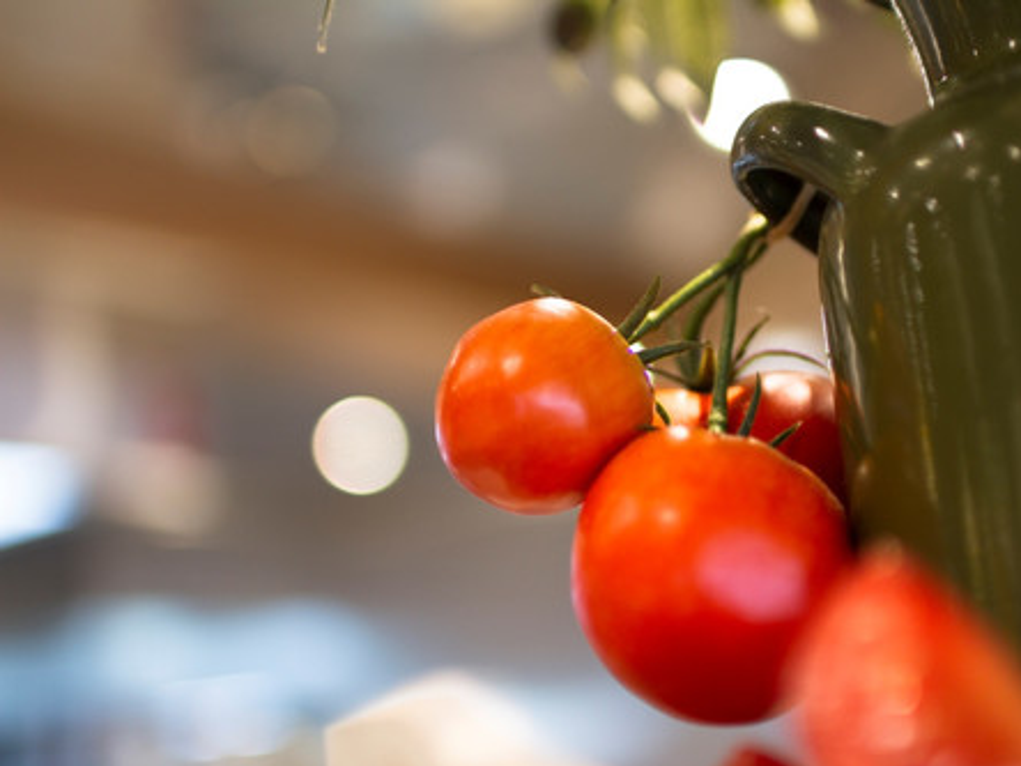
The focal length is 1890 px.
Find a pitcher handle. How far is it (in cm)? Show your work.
Pixel: (803, 159)
Edge pixels: (734, 178), (884, 139)
Apparent span = √((884 - 734)² + (178 - 139)²) = 155 px
True span ≈ 2.5 cm
Depth = focal length · true span / apparent span = 1890 · 2.5 / 155 = 30.5 cm
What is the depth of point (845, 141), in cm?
29.9
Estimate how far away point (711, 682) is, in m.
0.28
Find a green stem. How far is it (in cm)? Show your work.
Pixel: (725, 355)
Edge pixels: (716, 433), (739, 265)
Apparent span = √((739 - 716)² + (433 - 265)²) = 170 px
True span ≈ 2.8 cm
Depth = focal length · true span / apparent span = 1890 · 2.8 / 170 = 31.1 cm
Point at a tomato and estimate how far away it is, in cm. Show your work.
Pixel: (704, 569)
Edge pixels: (686, 718), (720, 435)
Apparent span = √((720 - 686)² + (718 - 435)²) = 285 px
True span ≈ 4.2 cm
Depth = focal length · true span / apparent span = 1890 · 4.2 / 285 = 27.9 cm
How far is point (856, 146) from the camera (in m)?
0.30
